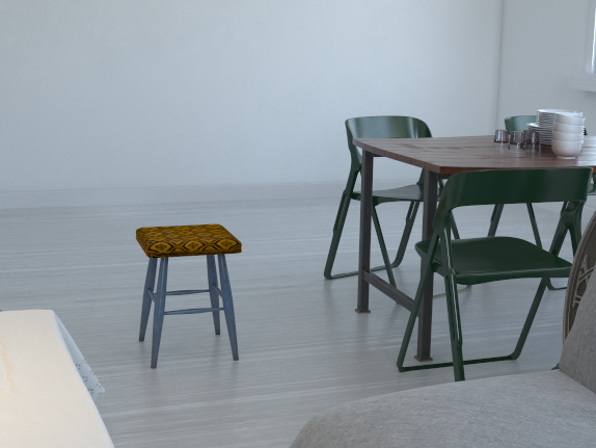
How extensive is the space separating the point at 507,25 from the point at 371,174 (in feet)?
14.4

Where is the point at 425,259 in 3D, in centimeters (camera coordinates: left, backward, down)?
(-53, -384, 15)

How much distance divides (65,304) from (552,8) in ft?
16.4

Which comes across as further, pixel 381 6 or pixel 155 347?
pixel 381 6

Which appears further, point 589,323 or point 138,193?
point 138,193

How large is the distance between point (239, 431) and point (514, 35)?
6.02 metres

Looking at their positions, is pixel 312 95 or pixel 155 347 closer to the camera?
pixel 155 347

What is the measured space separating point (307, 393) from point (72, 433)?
2.16 m

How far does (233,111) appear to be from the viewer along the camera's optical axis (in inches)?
318

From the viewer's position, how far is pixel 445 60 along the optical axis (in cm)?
859

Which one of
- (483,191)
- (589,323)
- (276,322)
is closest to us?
(589,323)

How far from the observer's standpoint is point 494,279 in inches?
143

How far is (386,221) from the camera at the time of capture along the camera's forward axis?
739cm

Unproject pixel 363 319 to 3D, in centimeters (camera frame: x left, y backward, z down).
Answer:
(-35, -486, 50)

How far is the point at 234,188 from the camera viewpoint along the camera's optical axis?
8186 millimetres

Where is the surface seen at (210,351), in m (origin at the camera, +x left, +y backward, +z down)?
(0.41, -4.35, 0.59)

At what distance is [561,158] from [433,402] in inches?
89.6

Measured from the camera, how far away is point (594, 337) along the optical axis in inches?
97.8

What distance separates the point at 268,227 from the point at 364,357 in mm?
2918

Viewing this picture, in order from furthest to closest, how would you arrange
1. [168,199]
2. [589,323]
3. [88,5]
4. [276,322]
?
[168,199], [88,5], [276,322], [589,323]

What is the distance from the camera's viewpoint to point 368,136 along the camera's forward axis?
217 inches

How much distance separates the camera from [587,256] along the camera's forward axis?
135 inches

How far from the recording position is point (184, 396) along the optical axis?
382cm
